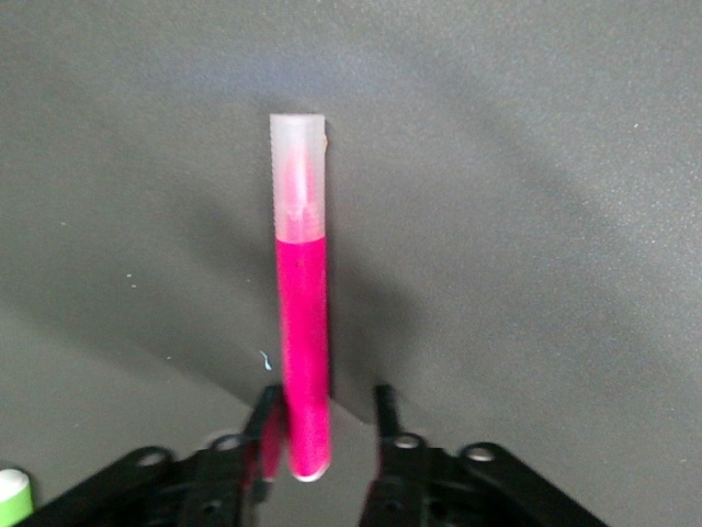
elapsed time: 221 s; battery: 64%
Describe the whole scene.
A bright pink marker with a see-through cap lies on a plain grey surface, with its lower end near two black gripper fingers. Part of a green object with a whitish end shows in the bottom left corner. Soft shadows and a few small pale specks are scattered over the surface.
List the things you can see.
pink marker, black gripper fingers, green object, grey surface
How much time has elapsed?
221 s
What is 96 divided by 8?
12
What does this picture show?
It shows a black gripper reaching towards a bright pink capped marker on a grey surface.
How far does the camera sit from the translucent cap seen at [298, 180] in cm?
12.3 centimetres
